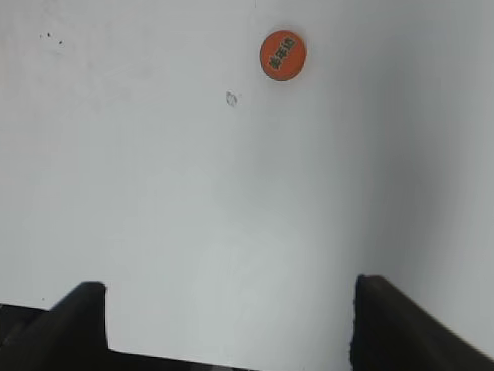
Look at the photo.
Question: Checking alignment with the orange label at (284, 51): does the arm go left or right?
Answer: right

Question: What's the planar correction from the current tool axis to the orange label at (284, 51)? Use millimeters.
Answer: 37 right, 39 up

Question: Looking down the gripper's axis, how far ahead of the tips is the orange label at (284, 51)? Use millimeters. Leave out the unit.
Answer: 219

